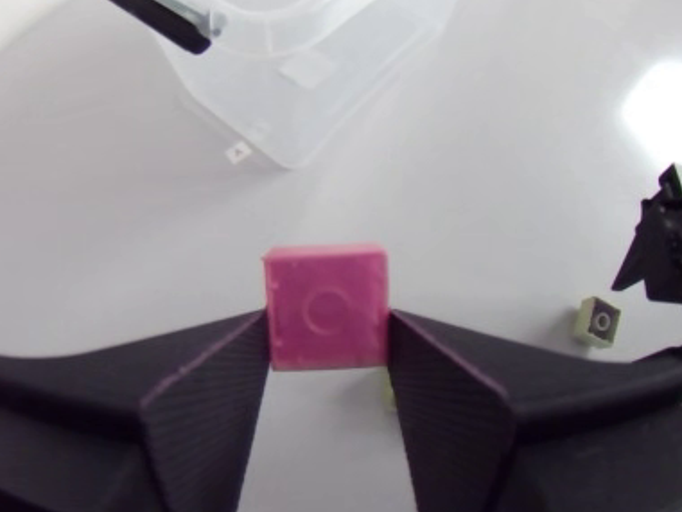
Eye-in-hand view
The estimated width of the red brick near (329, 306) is 3 cm.
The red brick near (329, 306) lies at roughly 10 cm from the camera.
